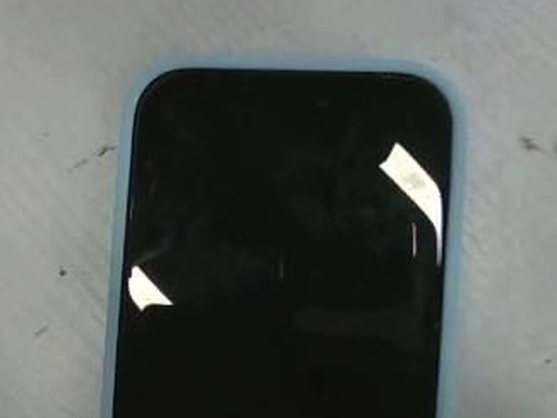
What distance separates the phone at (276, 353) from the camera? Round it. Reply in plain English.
Looks like 14 cm.
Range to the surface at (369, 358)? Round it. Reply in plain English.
I'd say 14 cm.
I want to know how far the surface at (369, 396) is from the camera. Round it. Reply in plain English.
That's 14 cm.
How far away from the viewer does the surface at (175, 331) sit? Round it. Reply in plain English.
Roughly 14 cm.
